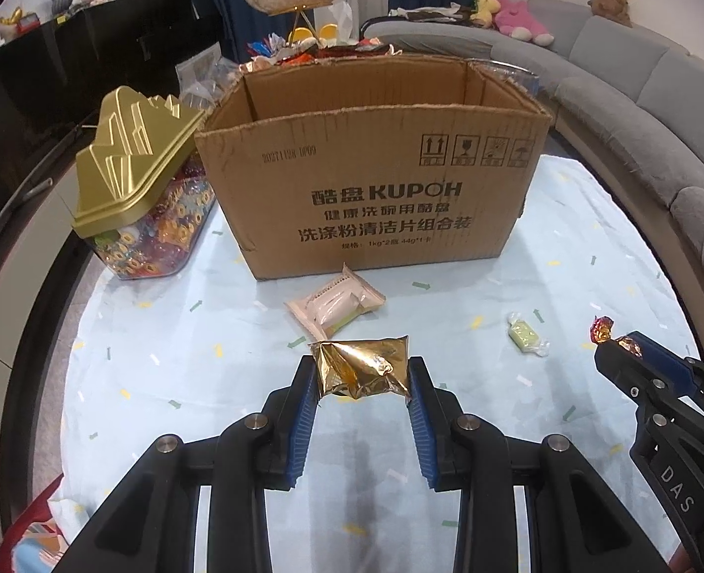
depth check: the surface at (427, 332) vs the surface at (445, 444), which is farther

the surface at (427, 332)

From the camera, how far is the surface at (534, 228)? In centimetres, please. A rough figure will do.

29 cm

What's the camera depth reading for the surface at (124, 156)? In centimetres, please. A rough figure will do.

21 cm

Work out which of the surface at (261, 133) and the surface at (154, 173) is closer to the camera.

the surface at (261, 133)

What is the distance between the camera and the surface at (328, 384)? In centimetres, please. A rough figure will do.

11 cm

